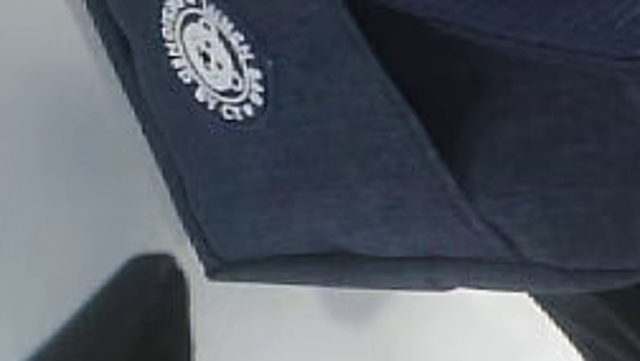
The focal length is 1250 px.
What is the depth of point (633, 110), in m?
0.195
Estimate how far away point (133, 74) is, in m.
0.304
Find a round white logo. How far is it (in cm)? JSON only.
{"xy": [219, 57], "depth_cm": 25.9}
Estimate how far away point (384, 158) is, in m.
0.241
